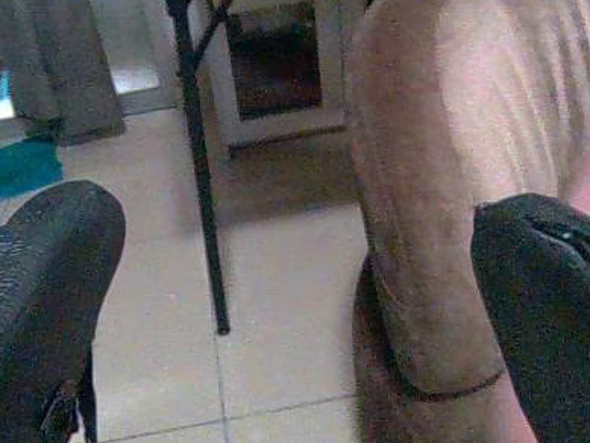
**Relative to the camera, is the spot at x=516, y=93 farther off than the spot at x=328, y=431? Answer in JSON.**
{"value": false}

**How far back from the lens is the spot at x=87, y=323, in meters? Answer in JSON.**
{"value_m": 0.083}

**What is the distance between the camera and the spot at x=449, y=105, in meters? Answer in JSON.**
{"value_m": 0.570}

**Does the spot at x=498, y=0 lie farther from the camera than the spot at x=533, y=399? Answer in JSON.**
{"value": true}

**Depth reading at the spot at x=200, y=430, in meters? Answer in JSON.**
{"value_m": 1.031}

